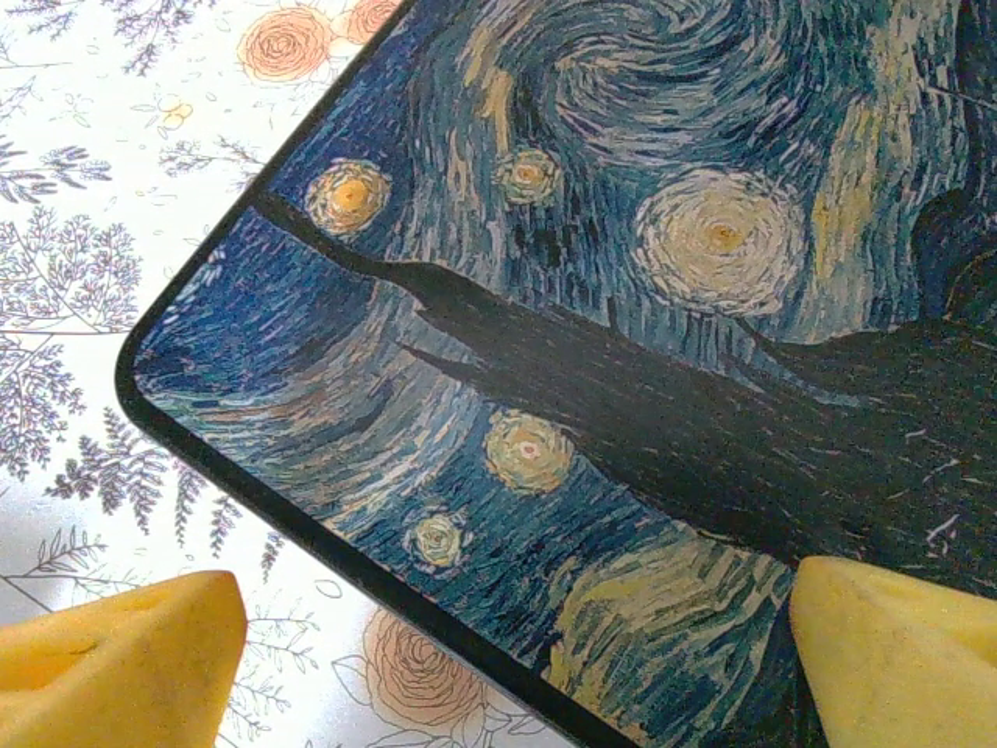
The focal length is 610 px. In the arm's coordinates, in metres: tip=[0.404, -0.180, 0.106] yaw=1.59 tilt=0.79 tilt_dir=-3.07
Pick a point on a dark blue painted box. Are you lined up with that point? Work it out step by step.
Dark blue painted box: pixel (623, 282)
Spot straight below the gripper: (517, 596)
Gap right in the picture ≈ 0.022 m
Gap up in the picture ≈ 0.058 m
Picture right, in the arm's axes = (cos(yaw), sin(yaw)) = (cos(1.59), sin(1.59)) = (-0.019, 1.000)
Picture up, in the arm's axes = (-sin(yaw), cos(yaw)) = (-1.000, -0.019)
Move = gap right × picture right + gap up × picture up = 0.022 × (-0.019, 1.000) + 0.058 × (-1.000, -0.019) = (-0.058, 0.021) m
Goal = tip + move = (0.404, -0.180) + (-0.058, 0.021) = (0.346, -0.159) m
Distance to move = √((-0.058)² + 0.021²) = 0.062 m
Lined up (within 0.02 m)? 0.062 ≥ 0.02, so no
